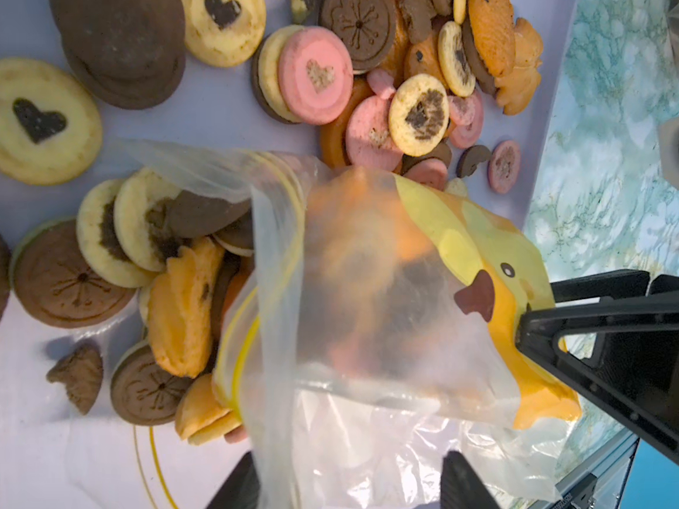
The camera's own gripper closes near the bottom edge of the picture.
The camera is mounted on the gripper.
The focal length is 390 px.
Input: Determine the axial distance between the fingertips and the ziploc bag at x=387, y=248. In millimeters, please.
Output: 61 millimeters
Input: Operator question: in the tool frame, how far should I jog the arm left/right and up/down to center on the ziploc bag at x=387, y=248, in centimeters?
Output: Right: 1.5 centimeters, then up: 2.7 centimeters
